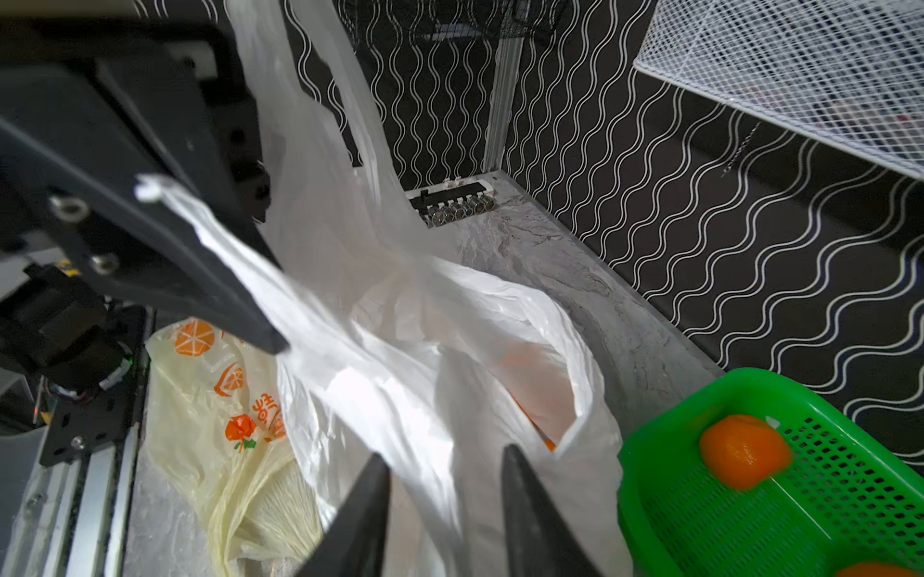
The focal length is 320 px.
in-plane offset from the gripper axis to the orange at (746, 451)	304 mm right, then 205 mm down.
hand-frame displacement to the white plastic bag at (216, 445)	243 mm left, then 205 mm down, then 165 mm forward.
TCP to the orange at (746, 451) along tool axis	164 mm.
